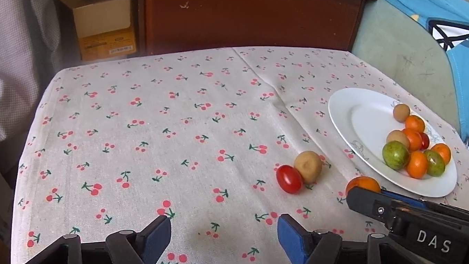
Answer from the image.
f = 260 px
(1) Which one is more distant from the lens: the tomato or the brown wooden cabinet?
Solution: the brown wooden cabinet
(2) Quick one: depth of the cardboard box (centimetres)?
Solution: 42.3 cm
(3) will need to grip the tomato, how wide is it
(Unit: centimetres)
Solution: 1.9 cm
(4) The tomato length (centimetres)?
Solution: 2.7 cm
